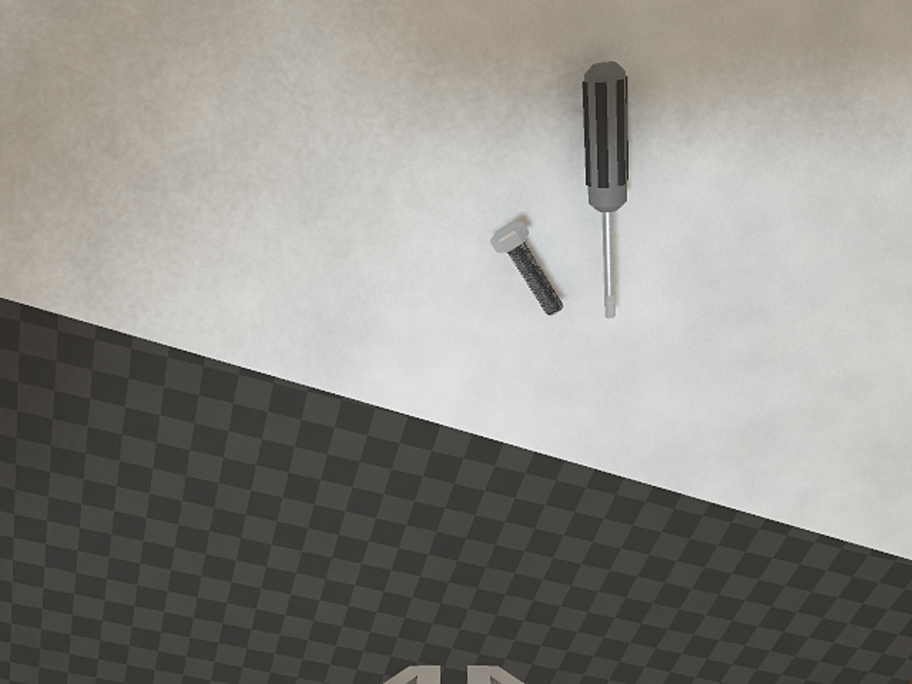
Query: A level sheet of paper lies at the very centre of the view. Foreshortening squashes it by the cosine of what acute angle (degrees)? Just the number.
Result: 27
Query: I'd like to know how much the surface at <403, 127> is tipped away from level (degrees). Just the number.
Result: 0
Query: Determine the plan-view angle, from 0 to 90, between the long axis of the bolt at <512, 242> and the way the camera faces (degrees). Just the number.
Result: 31
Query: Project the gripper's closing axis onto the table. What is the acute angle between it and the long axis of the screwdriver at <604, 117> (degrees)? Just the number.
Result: 83
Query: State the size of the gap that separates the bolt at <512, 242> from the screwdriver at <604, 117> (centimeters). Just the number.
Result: 1.5
